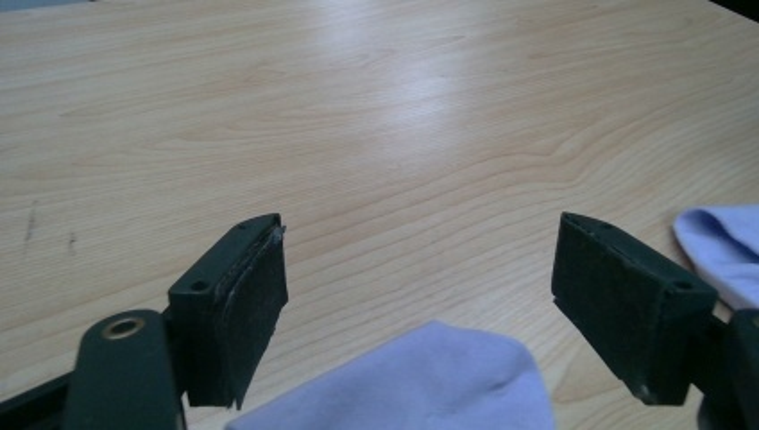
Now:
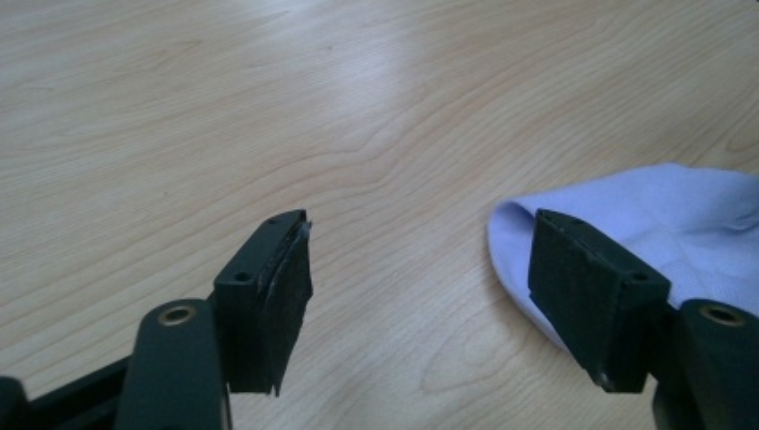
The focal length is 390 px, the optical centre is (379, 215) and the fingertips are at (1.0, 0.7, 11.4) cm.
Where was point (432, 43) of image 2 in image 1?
[591, 79]
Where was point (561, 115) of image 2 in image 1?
[717, 150]
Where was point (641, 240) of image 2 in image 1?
out of view
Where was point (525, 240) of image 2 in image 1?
[707, 242]
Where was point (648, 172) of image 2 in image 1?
out of view
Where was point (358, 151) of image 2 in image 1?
[550, 156]
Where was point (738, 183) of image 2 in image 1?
out of view
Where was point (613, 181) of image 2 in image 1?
out of view
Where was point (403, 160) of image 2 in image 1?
[588, 168]
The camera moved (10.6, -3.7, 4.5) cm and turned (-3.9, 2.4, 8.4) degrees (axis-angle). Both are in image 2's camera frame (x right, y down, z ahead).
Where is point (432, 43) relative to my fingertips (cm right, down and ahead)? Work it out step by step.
Same point in image 1: (591, 79)
Lens distortion: small
Corrected for the turn = (591, 79) rotated by (3.9, -2.4, -8.4) degrees = (552, 23)
Parallax in x = 552 - 432 = 120 px
Pixels from centre = 552 - 379 = 173 px
Depth = (focal length × move right - pixels from centre × move ahead) / parallax = (390 × 10.6 - 173 × 4.5) / 120 = (4134 - 778.5) / 120 = 3355.5 / 120 = 28.0 cm
Right of the camera = (x - centre x) × depth / focal length = (432 - 379) × 28.0 / 390 = 3.8 cm
Down from the camera = (y - centre y) × depth / focal length = (43 - 215) × 28.0 / 390 = -12.3 cm
From the fingertips = (right, down, depth) - fingertips = (3.8, -12.3, 28.0) - (1.0, 0.7, 11.4) = (2.8, -13.0, 16.6) cm
Would the fingertips close on that exact spot? no
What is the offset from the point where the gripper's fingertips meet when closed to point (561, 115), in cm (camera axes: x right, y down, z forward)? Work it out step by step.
Same point in image 1: (717, 150)
Lens distortion: small
Corrected for the turn = (717, 150) rotated by (3.9, -2.4, -8.4) degrees = (680, 78)
Parallax in x = 680 - 561 = 119 px
Pixels from centre = 680 - 379 = 301 px
Depth = (focal length × move right - pixels from centre × move ahead) / parallax = (390 × 10.6 - 301 × 4.5) / 119 = (4134 - 1354.5) / 119 = 2779.5 / 119 = 23.4 cm
Right of the camera = (x - centre x) × depth / focal length = (561 - 379) × 23.4 / 390 = 10.9 cm
Down from the camera = (y - centre y) × depth / focal length = (115 - 215) × 23.4 / 390 = -6.0 cm
From the fingertips = (right, down, depth) - fingertips = (10.9, -6.0, 23.4) - (1.0, 0.7, 11.4) = (9.9, -6.7, 12.0) cm
Would the fingertips close on that exact spot? no
